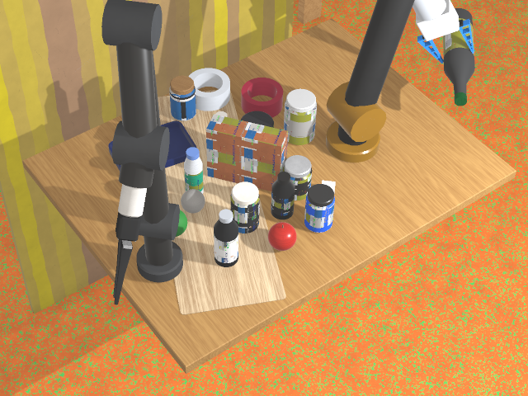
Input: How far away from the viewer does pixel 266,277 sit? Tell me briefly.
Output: Maybe 229cm.
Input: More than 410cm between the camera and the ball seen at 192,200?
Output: nope
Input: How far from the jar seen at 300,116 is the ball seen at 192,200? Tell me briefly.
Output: About 35cm apart.
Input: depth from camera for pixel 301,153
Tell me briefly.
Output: Around 255cm.
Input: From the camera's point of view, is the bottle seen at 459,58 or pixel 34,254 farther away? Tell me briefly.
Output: pixel 34,254
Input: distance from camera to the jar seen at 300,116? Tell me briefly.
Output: 249cm or so.
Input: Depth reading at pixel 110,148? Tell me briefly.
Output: Pixel 110,148 sits about 252cm away.
